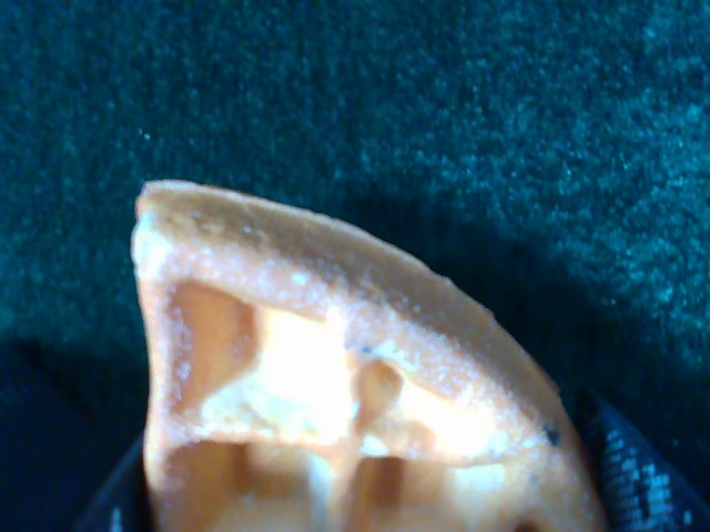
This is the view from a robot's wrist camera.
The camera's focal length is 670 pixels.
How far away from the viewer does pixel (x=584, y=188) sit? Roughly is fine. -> approx. 13 centimetres
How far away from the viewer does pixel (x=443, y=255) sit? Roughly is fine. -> approx. 14 centimetres
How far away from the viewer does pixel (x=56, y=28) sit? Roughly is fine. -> approx. 14 centimetres
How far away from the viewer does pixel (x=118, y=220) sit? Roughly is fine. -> approx. 15 centimetres
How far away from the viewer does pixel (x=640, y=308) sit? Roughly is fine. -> approx. 14 centimetres
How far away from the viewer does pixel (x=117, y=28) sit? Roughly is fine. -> approx. 14 centimetres
